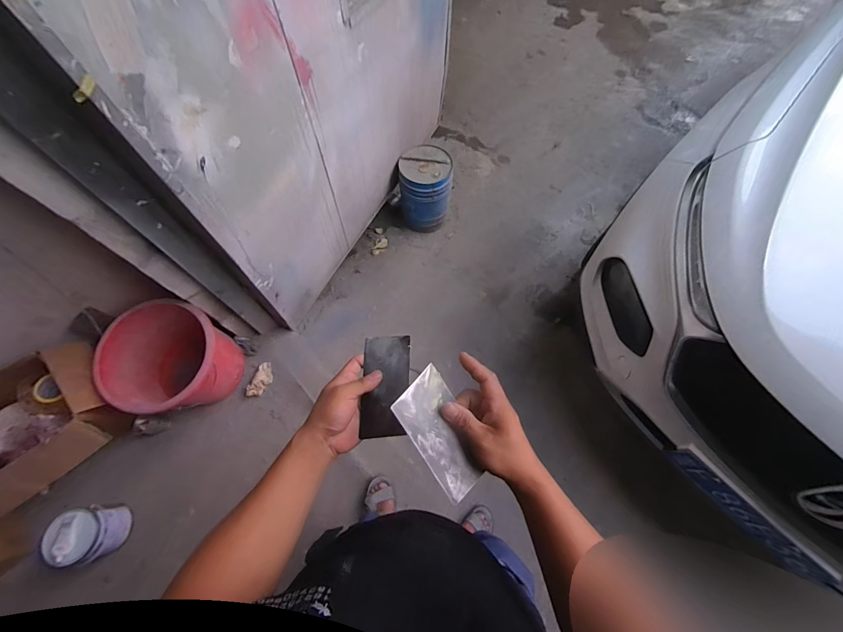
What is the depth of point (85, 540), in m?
1.054
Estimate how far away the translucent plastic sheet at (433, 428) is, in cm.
40.3
